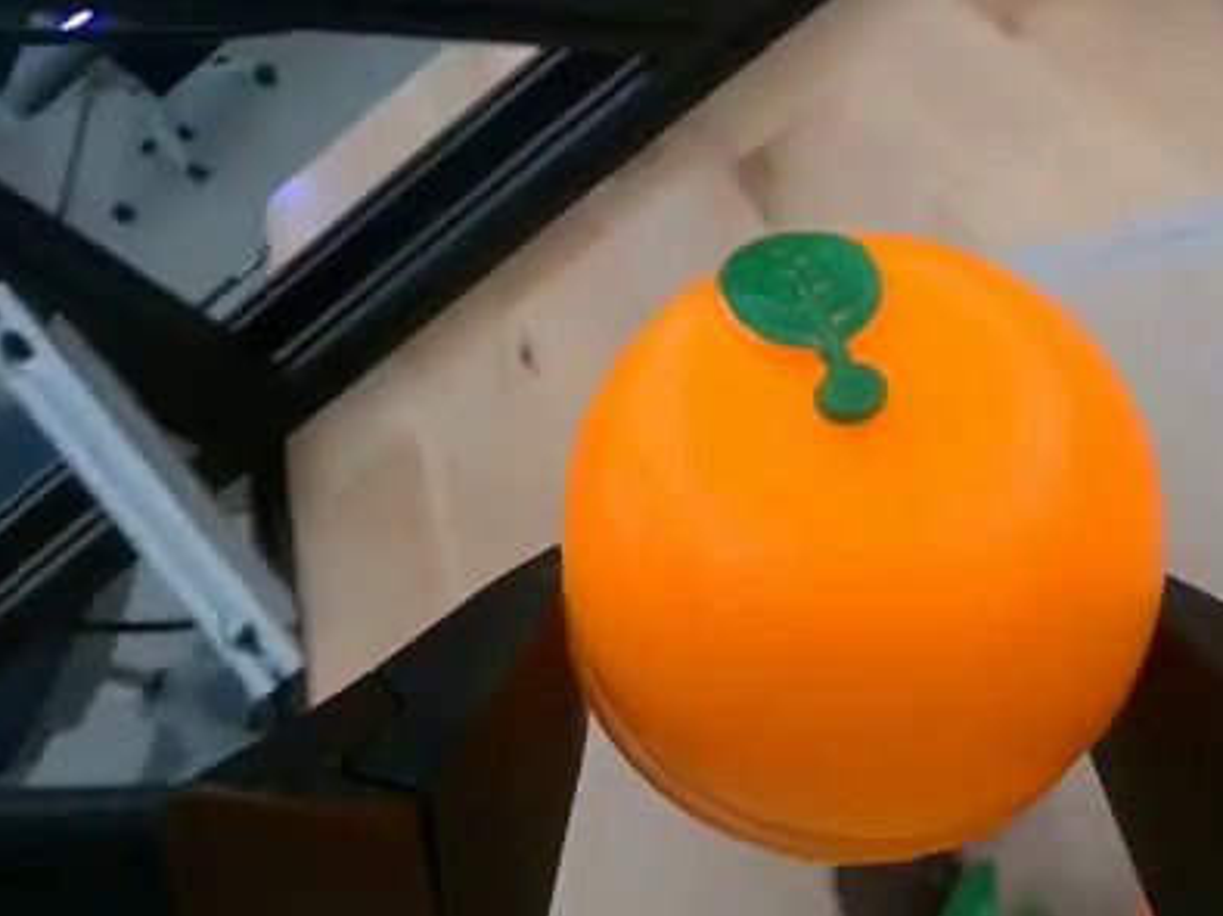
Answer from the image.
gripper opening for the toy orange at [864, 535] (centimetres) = 5
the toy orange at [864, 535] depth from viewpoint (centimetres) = 8
